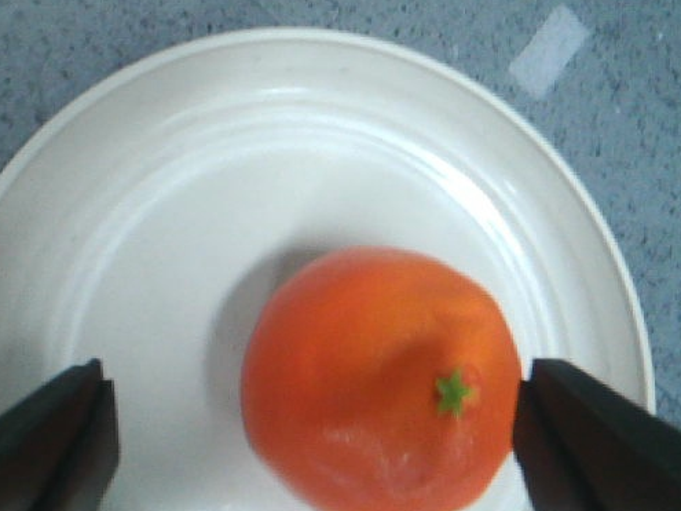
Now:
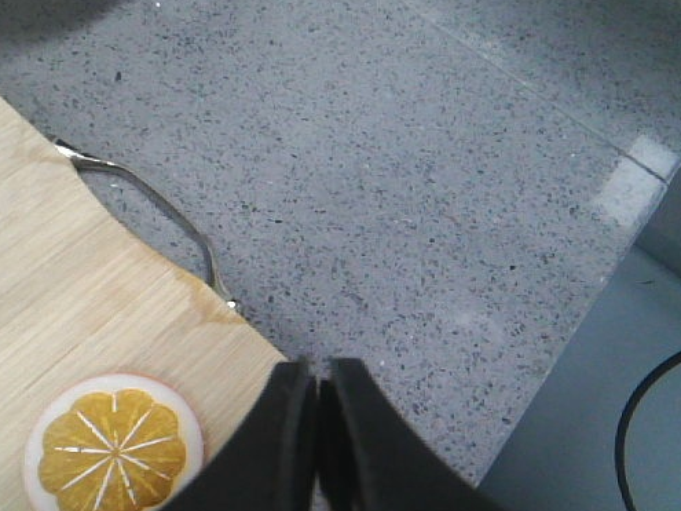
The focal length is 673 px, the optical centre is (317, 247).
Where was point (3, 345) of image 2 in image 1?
out of view
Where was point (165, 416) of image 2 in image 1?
out of view
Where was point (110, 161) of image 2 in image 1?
out of view
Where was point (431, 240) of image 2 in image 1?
out of view
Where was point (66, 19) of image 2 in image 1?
out of view
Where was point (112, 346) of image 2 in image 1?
out of view
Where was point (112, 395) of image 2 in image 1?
out of view
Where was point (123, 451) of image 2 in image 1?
out of view
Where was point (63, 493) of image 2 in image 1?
out of view
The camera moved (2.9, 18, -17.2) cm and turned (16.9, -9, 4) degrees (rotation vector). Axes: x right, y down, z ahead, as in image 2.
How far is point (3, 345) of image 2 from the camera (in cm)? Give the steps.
Match in image 1: out of view, so can't triangulate
Depth by eye ≈ 24.7 cm
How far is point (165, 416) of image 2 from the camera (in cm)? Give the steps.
Match in image 1: out of view, so can't triangulate
Depth by eye ≈ 24.0 cm
